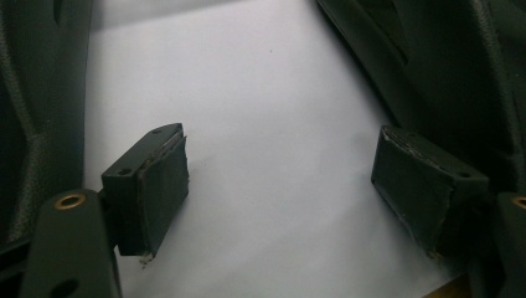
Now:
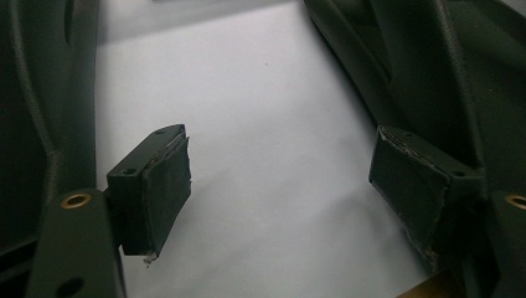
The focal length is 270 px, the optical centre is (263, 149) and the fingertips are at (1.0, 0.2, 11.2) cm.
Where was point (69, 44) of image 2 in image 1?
[57, 25]
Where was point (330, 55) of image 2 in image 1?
[339, 40]
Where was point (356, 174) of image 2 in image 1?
[365, 173]
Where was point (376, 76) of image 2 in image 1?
[390, 59]
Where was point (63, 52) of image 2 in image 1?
[53, 33]
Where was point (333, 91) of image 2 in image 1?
[342, 78]
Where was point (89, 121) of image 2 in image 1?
[78, 106]
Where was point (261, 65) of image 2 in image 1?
[265, 51]
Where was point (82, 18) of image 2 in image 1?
[75, 0]
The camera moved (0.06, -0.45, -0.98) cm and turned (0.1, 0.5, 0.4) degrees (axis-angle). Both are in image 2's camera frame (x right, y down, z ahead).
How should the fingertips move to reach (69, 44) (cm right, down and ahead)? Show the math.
In image 1: (57, 25)
Lens distortion: small
Corrected for the turn = (57, 25) rotated by (-0.1, -0.5, -0.4) degrees = (53, 26)
Disparity in y = 26 − 44 = -18 px
Pixels from centre = 26 − 149 = -123 px
Depth = (focal length × move down − pixels from centre × move ahead) / disparity = (270 × (-0.45) − (-123) × (-0.98)) / (-18) = (-121.5 − 120.54) / (-18) = -242.04 / (-18) = 13.4 cm
Right of the camera = (x − centre x) × depth / focal length = (69 − 263) × 13.4 / 270 = -9.6 cm
Down from the camera = (y − centre y) × depth / focal length = (44 − 149) × 13.4 / 270 = -5.2 cm
Offset = (right, down, depth) − fingertips = (-9.6, -5.2, 13.4) − (1.0, 0.2, 11.2) = (-10.6, -5.4, 2.2) cm
If I closed now, would that point be between the fingertips? no
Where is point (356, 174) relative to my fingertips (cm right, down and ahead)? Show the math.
In image 1: (365, 173)
Lens distortion: small
Corrected for the turn = (365, 173) rotated by (-0.1, -0.5, -0.4) degrees = (362, 173)
Disparity in x = 362 − 356 = 6 px, too small to triangulate
Estimated depth ≈ 12.2 cm
Right of the camera = (x − centre x) × depth / focal length = (356 − 263) × 12.2 / 270 = 4.2 cm
Down from the camera = (y − centre y) × depth / focal length = (174 − 149) × 12.2 / 270 = 1.1 cm
Offset = (right, down, depth) − fingertips = (4.2, 1.1, 12.2) − (1.0, 0.2, 11.2) = (3.2, 0.9, 1.0) cm
If I closed now, would that point be between the fingertips? maybe
